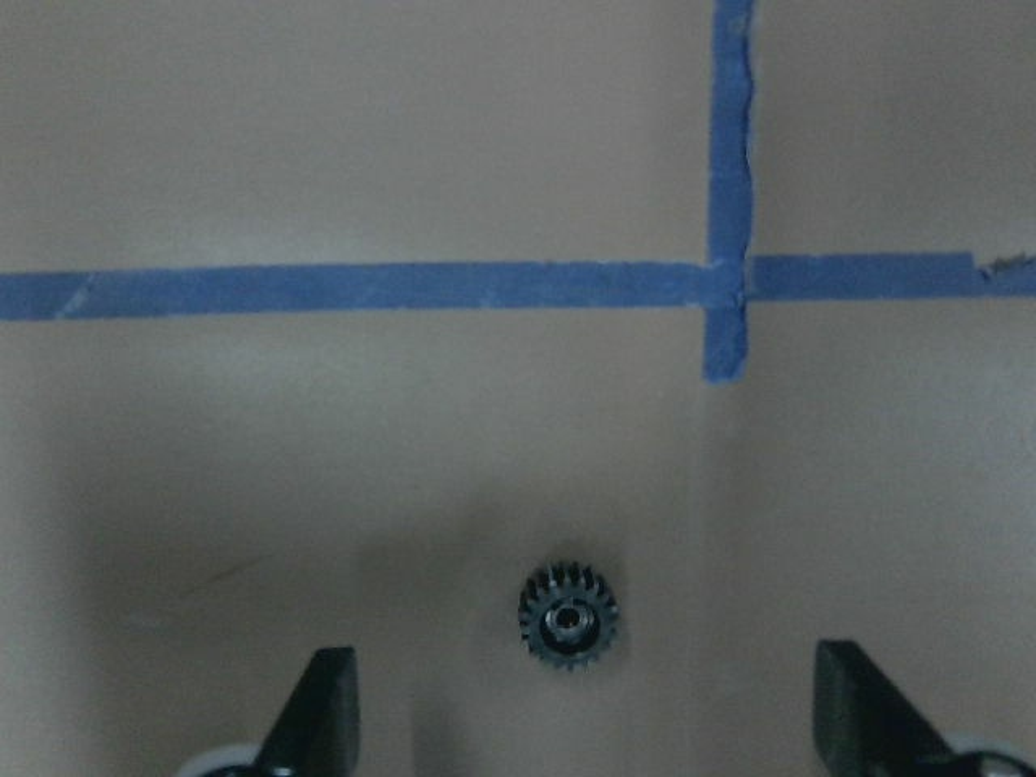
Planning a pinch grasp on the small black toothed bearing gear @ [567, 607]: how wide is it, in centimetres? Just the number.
2.2
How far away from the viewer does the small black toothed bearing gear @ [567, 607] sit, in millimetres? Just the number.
167
